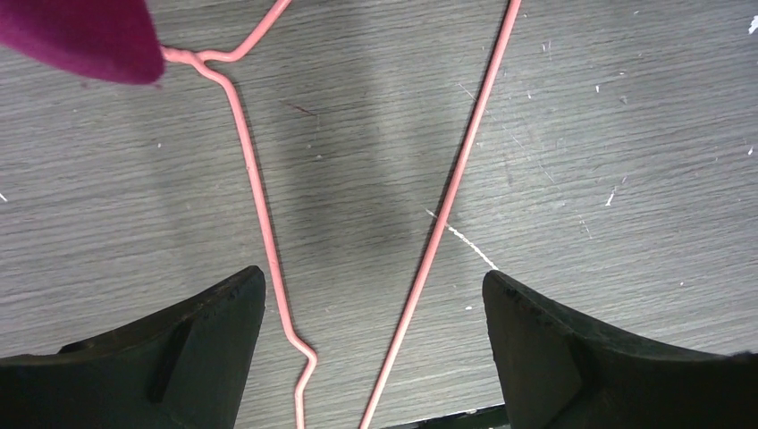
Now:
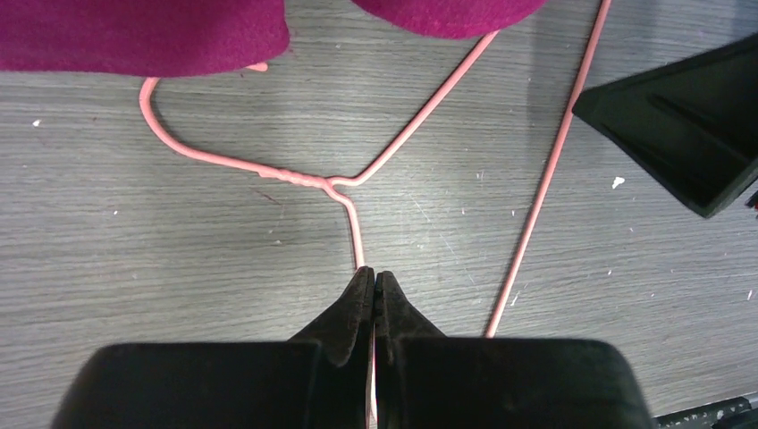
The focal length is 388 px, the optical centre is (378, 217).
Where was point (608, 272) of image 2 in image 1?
[747, 151]
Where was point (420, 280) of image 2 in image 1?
[487, 184]
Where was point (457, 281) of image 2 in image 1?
[532, 182]
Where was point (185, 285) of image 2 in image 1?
[236, 211]
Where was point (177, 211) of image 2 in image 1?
[214, 136]
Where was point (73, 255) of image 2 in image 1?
[133, 191]
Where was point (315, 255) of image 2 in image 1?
[360, 166]
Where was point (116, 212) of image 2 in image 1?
[160, 144]
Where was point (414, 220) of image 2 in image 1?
[469, 113]
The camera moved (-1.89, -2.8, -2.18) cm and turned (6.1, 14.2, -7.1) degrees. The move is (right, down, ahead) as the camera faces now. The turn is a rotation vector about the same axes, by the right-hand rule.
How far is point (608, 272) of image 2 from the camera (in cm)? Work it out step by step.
Match in image 1: (747, 151)
Lens distortion: small
With the camera's turn undone = (747, 151) rotated by (-6.1, -14.2, 7.1) degrees = (597, 233)
Shift in y = 233 - 272 = -39 px
Pixels from centre = 233 - 217 = 16 px
Depth = (focal length * move down - pixels from centre * move ahead) / shift = (388 * (-2.8) - 16 * (-2.18)) / (-39) = (-1086.4 - (-34.88)) / (-39) = -1051.52 / (-39) = 27.0 cm
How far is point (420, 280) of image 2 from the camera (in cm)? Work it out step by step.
Match in image 1: (487, 184)
Lens distortion: small
With the camera's turn undone = (487, 184) rotated by (-6.1, -14.2, 7.1) degrees = (389, 233)
Shift in y = 233 - 280 = -47 px
Pixels from centre = 233 - 217 = 16 px
Depth = (focal length * move down - pixels from centre * move ahead) / shift = (388 * (-2.8) - 16 * (-2.18)) / (-47) = (-1086.4 - (-34.88)) / (-47) = -1051.52 / (-47) = 22.4 cm
